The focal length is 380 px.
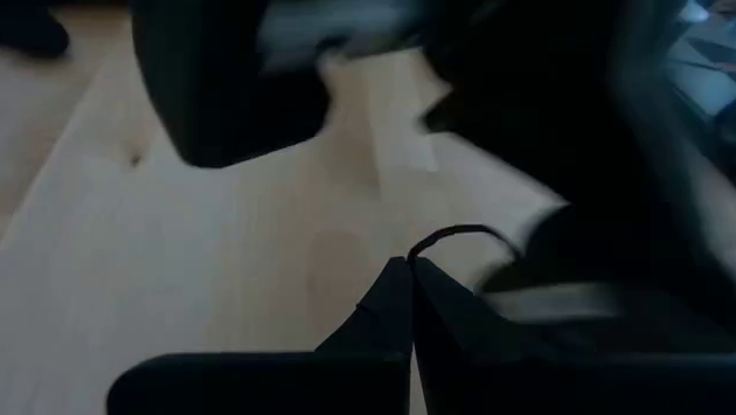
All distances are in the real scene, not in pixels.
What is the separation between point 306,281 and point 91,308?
0.286ft

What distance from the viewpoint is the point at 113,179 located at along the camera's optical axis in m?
0.191

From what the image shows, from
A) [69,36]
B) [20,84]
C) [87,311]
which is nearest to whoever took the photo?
[87,311]

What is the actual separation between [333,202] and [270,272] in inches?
2.18

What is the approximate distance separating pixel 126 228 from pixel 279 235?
0.228ft

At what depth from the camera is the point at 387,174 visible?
0.785 feet

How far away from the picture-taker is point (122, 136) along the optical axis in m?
0.208

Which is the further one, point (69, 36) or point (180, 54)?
point (69, 36)

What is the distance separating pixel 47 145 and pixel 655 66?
253 millimetres

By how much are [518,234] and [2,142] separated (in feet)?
0.925

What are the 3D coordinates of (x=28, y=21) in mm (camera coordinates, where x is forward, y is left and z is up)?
(227, 201, 110)

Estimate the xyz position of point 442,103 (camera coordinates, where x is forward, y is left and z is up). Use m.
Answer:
(0.097, -0.019, 0.027)

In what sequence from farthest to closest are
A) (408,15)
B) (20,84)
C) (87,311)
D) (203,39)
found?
(20,84) → (87,311) → (408,15) → (203,39)

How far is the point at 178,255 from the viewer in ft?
0.574

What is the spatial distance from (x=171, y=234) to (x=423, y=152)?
162 mm

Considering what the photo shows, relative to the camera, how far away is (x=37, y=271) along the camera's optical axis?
15.6 centimetres

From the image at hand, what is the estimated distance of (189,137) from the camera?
2.61 inches

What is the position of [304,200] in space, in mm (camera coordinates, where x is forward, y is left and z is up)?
(211, 35, 4)

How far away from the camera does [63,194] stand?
18.0 centimetres

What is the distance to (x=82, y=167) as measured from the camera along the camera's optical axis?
0.625ft

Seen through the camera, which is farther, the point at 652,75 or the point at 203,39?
the point at 652,75

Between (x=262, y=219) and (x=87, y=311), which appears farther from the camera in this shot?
(x=262, y=219)

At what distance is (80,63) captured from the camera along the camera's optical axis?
23.4 centimetres
